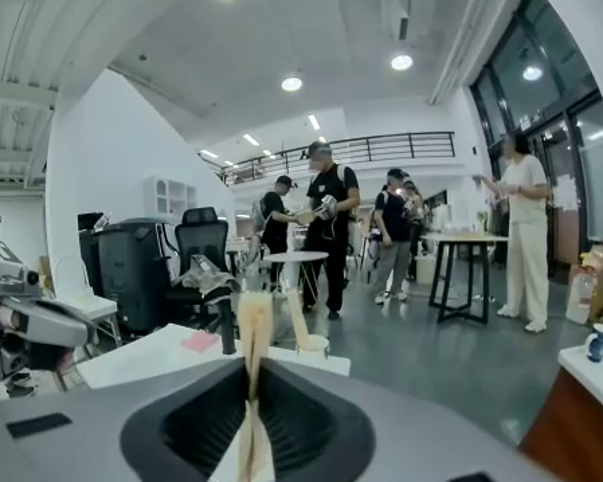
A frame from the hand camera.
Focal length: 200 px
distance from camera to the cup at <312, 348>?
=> The camera is separated from the cup at <312, 348> by 0.43 m.
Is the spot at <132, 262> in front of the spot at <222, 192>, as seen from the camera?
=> yes
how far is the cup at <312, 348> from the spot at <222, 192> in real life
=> A straight line from the spot at <222, 192> to the cup at <312, 348> would be 4.86 m long.
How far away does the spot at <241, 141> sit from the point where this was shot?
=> In camera coordinates, the spot at <241, 141> has a depth of 7.72 m.
